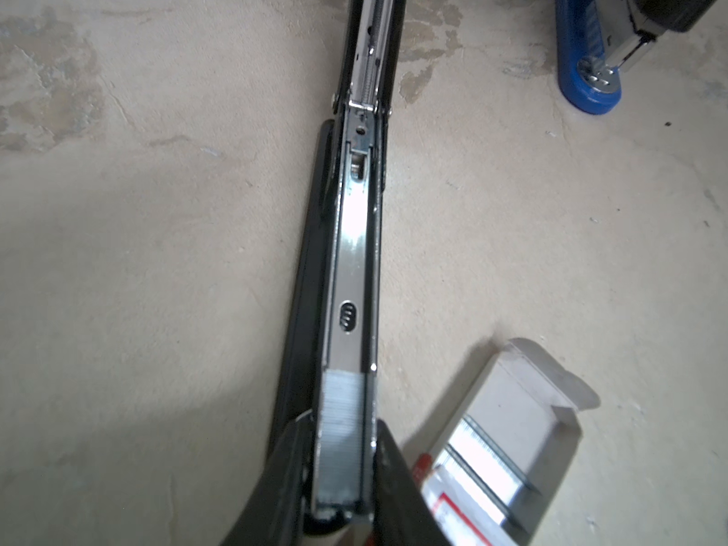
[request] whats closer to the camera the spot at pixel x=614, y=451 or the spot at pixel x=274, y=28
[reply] Of the spot at pixel x=614, y=451 and the spot at pixel x=274, y=28, the camera is closer to the spot at pixel x=614, y=451.
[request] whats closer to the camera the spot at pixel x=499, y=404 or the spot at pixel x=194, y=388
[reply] Of the spot at pixel x=499, y=404 and the spot at pixel x=194, y=388, the camera is closer to the spot at pixel x=194, y=388.
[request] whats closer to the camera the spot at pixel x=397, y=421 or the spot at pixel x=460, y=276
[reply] Of the spot at pixel x=397, y=421 and the spot at pixel x=460, y=276, the camera is closer to the spot at pixel x=397, y=421.
